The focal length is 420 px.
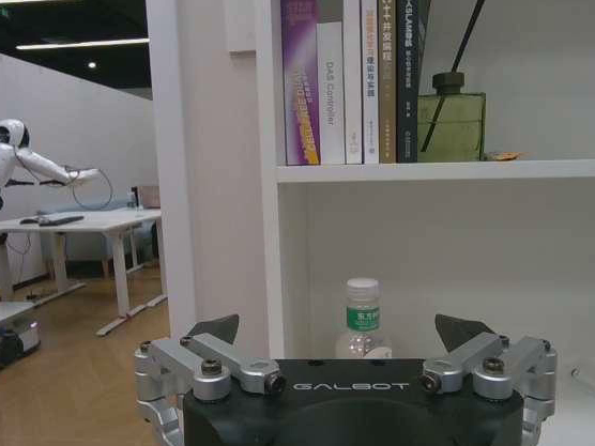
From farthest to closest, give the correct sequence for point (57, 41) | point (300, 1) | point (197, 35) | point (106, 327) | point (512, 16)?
1. point (57, 41)
2. point (106, 327)
3. point (197, 35)
4. point (512, 16)
5. point (300, 1)

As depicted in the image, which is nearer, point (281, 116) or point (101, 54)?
point (281, 116)

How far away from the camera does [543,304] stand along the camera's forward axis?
67.6 cm

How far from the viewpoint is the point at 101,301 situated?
3565mm

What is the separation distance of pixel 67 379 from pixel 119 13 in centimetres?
540.3

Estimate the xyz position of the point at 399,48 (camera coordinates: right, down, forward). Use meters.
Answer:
(0.118, -0.202, 0.483)

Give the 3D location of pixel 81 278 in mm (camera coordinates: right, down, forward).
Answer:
(-2163, 560, 4301)

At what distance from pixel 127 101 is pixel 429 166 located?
571.8 centimetres

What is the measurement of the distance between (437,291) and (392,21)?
0.430 meters

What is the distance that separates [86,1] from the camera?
5.943 m

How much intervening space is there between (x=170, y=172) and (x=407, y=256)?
1.412 feet

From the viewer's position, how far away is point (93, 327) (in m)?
3.001

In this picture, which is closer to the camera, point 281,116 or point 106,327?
point 281,116

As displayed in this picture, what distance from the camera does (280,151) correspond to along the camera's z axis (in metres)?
0.494

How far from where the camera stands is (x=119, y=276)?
9.853 feet

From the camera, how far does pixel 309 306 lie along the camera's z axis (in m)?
0.731

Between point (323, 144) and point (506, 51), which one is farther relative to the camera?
point (506, 51)

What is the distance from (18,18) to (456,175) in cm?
721.0

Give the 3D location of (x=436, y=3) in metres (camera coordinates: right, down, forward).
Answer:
(0.214, -0.339, 0.640)

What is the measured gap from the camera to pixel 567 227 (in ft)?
2.145

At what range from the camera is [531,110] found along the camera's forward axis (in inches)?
25.17

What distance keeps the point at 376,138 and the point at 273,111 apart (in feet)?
0.419

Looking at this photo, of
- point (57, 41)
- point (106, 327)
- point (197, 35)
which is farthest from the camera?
point (57, 41)
